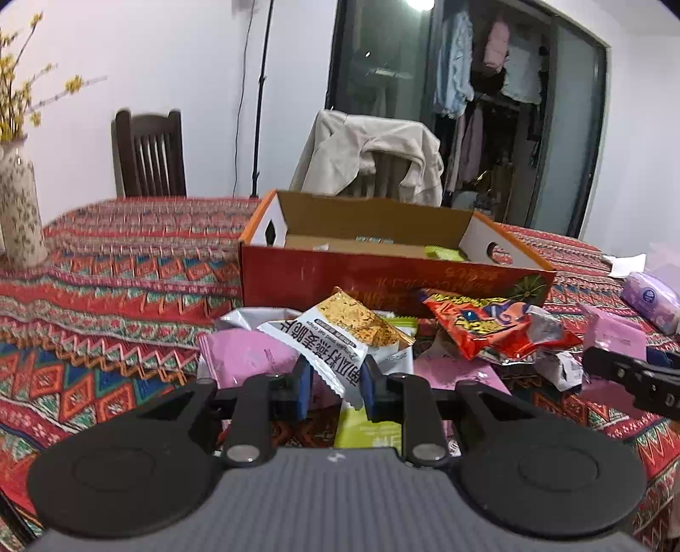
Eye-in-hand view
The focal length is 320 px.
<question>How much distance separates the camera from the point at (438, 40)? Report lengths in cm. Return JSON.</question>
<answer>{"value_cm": 156.3}</answer>
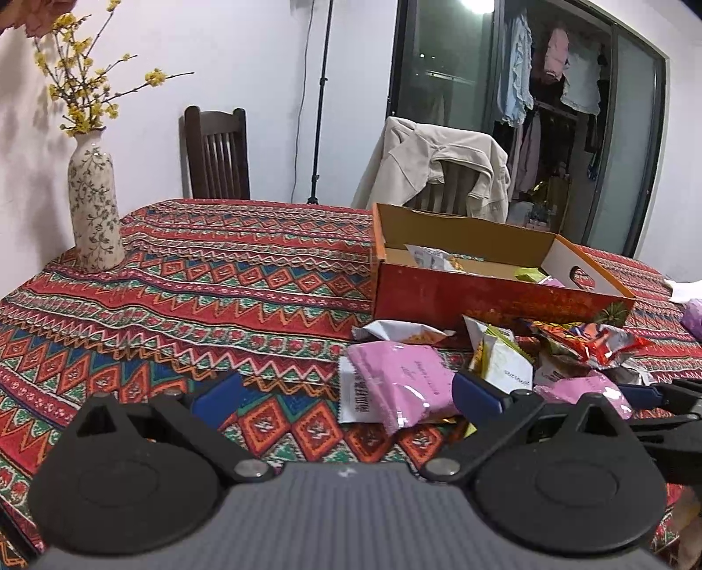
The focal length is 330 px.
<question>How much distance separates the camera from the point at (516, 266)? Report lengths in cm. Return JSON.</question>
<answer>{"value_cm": 51.0}</answer>
